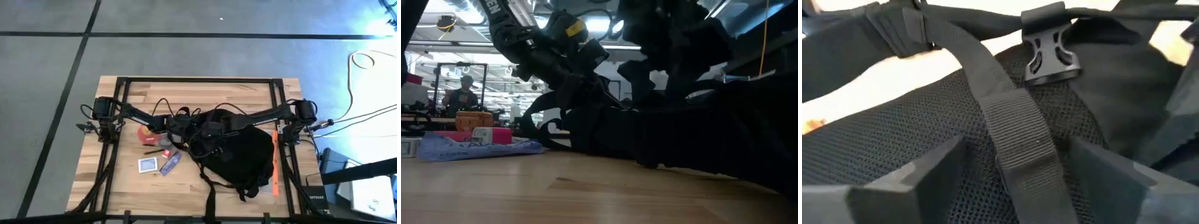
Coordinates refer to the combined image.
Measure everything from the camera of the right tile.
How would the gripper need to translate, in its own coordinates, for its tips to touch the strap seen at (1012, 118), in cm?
left: 0.4 centimetres / up: 1.9 centimetres / back: 0.6 centimetres
